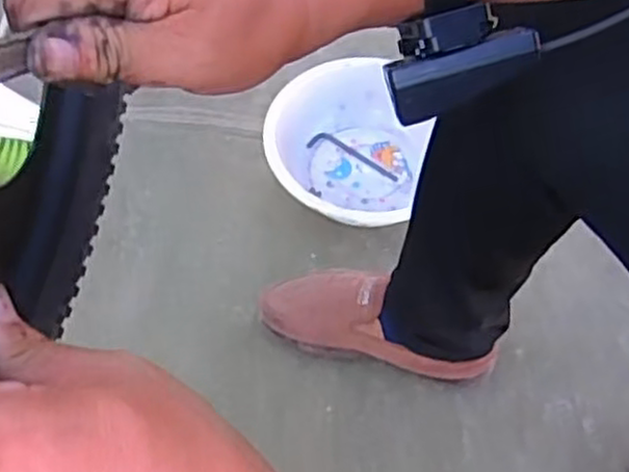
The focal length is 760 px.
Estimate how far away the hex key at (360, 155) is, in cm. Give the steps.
Edges: (311, 141), (400, 178)
Actual size ≈ 12.7 cm
Size in pixels = √((400 - 311)² + (178 - 141)²) = 96 px
Distance = focal length × actual size / size in pixels = 760 × 12.7 / 96 = 100.5 cm
